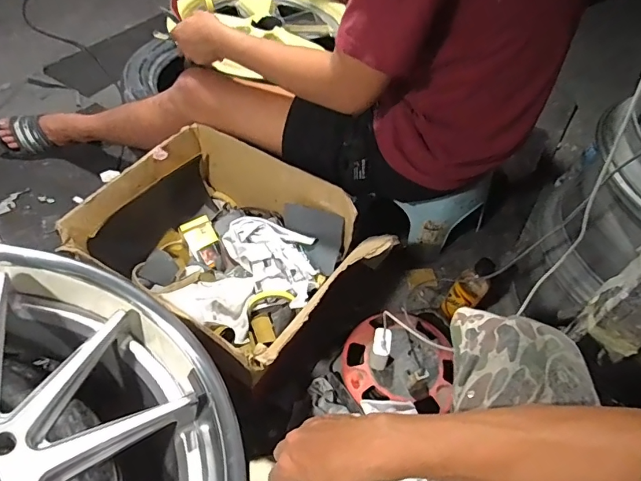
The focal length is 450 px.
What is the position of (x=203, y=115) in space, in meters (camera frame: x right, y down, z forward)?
(-0.215, -0.231, 0.829)

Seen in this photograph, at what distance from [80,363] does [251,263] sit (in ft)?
1.017

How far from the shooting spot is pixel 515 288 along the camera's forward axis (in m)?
0.956

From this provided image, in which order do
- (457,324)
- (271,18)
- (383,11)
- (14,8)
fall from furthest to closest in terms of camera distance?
(14,8), (271,18), (383,11), (457,324)

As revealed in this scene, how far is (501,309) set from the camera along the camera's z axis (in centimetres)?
96.8

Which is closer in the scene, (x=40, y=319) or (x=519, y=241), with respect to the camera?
(x=40, y=319)

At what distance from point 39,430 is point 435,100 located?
2.195 ft

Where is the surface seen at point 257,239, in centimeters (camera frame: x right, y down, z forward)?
(-11.3, -0.3, 80.6)

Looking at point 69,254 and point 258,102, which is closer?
point 69,254

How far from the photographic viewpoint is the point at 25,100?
1226 mm

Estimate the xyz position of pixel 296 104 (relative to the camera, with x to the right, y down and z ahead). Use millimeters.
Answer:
(-42, -236, 778)

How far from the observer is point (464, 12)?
0.576 meters

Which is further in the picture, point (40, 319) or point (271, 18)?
point (271, 18)

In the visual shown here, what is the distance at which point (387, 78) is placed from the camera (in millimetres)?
626

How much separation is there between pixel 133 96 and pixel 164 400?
2.431 ft

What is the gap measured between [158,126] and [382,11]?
511 mm

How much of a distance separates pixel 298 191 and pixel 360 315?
0.946 ft

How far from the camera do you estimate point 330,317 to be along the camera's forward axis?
0.888 metres

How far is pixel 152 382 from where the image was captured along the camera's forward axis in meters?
0.600

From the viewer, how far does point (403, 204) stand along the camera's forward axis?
918 mm

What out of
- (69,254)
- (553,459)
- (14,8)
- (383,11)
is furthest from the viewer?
(14,8)

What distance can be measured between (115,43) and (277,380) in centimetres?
118.8

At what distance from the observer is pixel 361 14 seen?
583 millimetres
